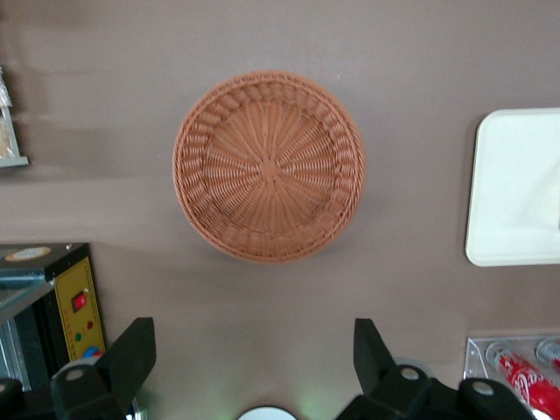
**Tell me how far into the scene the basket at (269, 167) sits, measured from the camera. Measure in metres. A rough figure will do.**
0.56 metres.

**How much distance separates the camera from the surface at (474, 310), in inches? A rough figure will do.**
25 inches.

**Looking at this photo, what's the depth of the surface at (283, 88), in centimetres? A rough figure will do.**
50 centimetres.

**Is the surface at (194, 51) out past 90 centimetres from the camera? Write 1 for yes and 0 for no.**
0

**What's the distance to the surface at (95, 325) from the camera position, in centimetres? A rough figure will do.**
62 centimetres.

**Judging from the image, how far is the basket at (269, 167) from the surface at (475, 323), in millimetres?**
487 millimetres.

